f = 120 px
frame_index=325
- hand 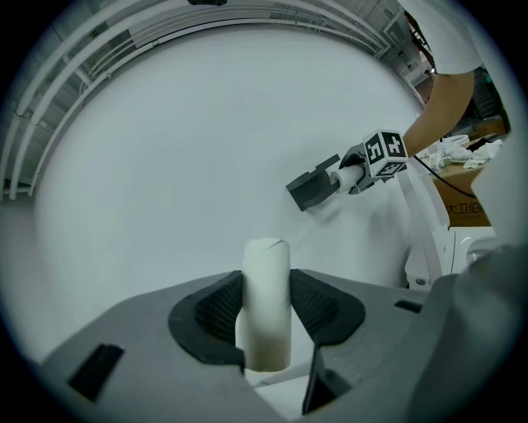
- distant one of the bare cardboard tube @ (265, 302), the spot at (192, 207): The spot at (192, 207).
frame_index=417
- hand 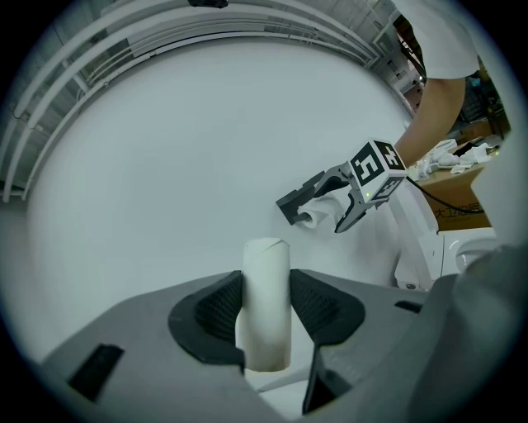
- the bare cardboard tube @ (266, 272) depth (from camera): 9 cm.
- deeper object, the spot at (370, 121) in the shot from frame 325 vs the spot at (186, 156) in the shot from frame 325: The spot at (370, 121) in the shot from frame 325.
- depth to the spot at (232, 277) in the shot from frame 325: 8 cm.
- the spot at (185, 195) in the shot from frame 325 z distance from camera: 33 cm.
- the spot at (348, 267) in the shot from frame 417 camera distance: 46 cm.
